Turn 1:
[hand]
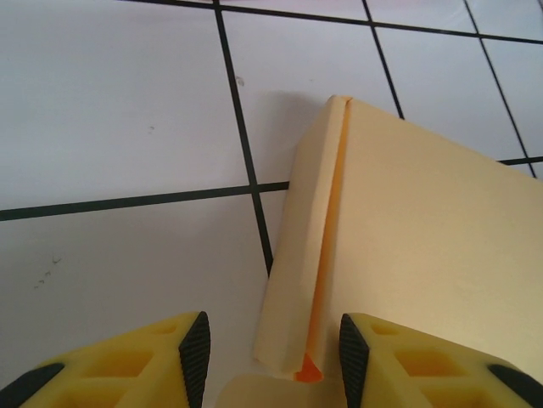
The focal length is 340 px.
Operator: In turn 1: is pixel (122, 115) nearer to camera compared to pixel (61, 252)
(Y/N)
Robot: N
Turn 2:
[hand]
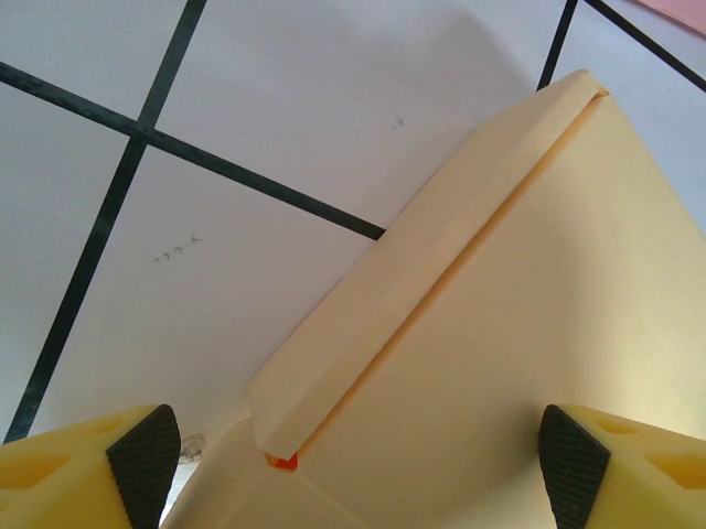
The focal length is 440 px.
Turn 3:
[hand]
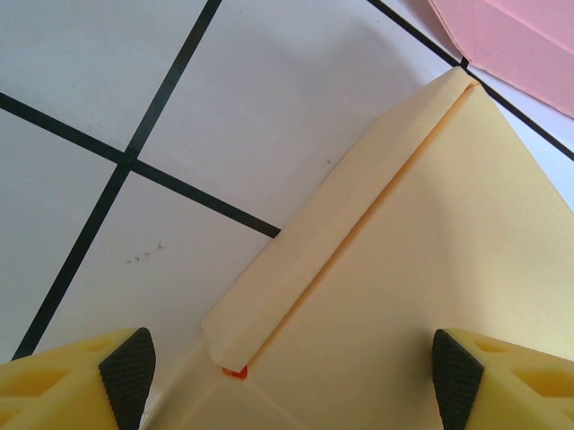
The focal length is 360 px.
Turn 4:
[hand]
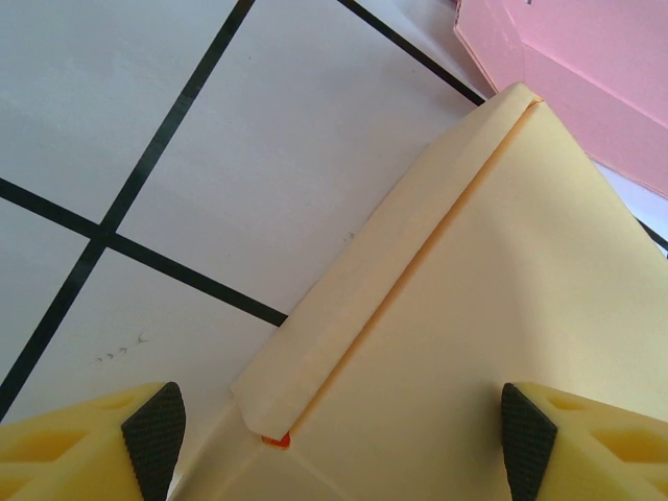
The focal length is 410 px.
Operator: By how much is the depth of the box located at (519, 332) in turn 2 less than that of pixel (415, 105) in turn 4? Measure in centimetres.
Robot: 4.7cm
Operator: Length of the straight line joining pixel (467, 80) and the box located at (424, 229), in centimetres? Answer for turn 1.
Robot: 16.4cm
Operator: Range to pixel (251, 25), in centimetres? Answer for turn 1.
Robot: 17.8cm
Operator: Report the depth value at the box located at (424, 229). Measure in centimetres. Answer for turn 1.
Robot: 12.2cm
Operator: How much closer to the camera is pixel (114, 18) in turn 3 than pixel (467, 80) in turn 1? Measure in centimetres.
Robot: 12.3cm
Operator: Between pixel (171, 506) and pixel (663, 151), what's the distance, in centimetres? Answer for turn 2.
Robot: 19.2cm
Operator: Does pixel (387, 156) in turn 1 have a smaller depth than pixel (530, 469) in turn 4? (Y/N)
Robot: N
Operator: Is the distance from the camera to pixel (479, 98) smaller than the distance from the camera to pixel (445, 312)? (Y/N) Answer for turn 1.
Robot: N
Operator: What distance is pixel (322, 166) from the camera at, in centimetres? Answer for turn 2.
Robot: 11.6cm
